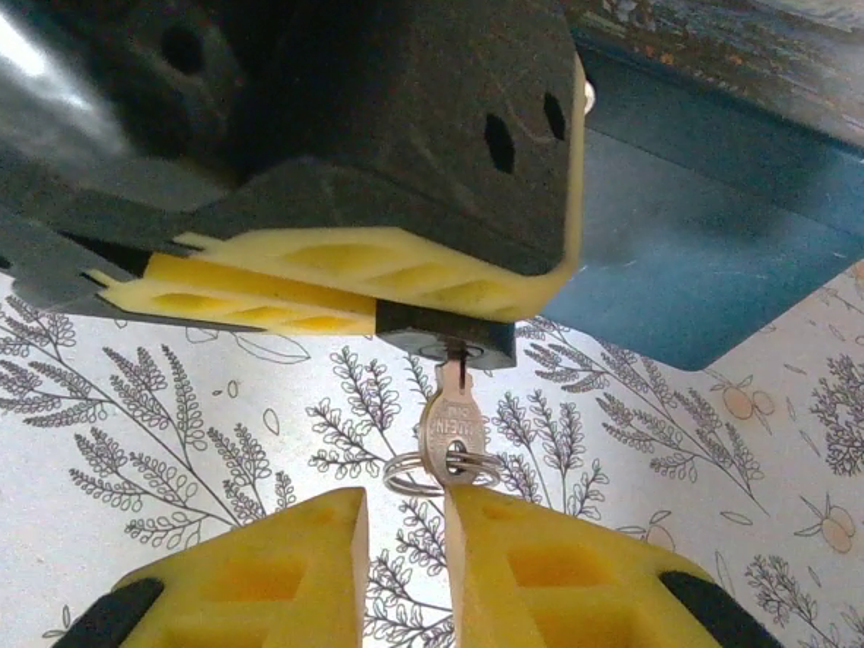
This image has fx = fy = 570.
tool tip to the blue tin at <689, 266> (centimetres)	9.1
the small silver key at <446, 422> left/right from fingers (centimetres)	right by 0.6
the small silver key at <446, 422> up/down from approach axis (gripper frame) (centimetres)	up by 1.4
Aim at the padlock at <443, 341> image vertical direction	up
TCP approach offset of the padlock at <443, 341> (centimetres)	1.0
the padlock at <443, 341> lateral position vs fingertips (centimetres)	right by 0.6
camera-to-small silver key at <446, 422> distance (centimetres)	9.3
